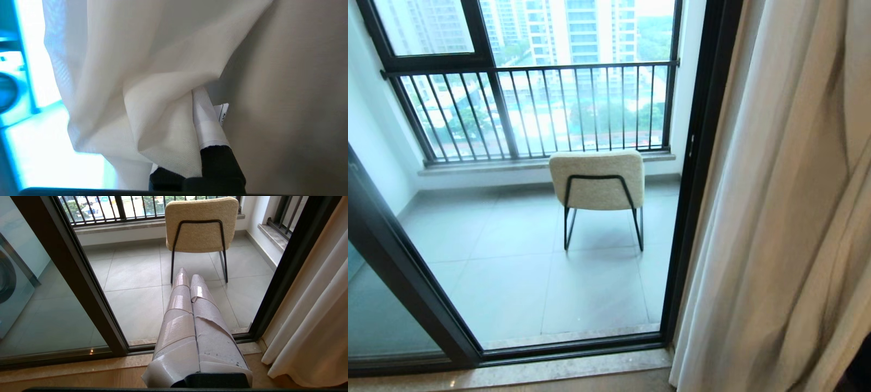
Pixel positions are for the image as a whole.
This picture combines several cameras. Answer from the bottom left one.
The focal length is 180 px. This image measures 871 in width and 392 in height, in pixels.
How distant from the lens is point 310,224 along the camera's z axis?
645mm

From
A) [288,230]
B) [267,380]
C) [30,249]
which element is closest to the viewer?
[30,249]

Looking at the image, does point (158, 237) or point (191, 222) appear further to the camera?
point (158, 237)

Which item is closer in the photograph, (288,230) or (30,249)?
(30,249)

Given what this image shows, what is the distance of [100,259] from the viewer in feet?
6.912

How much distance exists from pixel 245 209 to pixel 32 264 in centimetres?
221.7

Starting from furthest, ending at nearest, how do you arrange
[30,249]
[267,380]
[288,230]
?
[288,230] > [267,380] > [30,249]

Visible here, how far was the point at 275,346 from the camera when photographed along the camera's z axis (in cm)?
93.5

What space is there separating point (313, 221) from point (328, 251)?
12.4 cm

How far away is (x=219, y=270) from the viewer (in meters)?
1.869

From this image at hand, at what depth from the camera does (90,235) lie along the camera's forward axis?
84.02 inches

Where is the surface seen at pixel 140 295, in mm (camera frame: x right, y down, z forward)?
(-314, -29, 1671)

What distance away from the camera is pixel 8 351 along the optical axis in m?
1.116

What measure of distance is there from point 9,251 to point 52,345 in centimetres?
68.6

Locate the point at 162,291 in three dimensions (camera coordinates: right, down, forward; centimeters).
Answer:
(-9.9, -5.8, 168.3)

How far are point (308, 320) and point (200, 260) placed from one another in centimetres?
142.1

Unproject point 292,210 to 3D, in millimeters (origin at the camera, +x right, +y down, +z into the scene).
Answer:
(1101, -809, 1599)

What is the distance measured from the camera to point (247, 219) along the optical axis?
2.174 meters

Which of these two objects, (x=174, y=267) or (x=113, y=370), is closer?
(x=113, y=370)

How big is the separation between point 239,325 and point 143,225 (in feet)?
5.130

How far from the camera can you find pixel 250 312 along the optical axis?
1.482 m

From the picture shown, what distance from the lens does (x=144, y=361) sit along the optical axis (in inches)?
47.23

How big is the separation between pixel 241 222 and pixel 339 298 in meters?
1.900
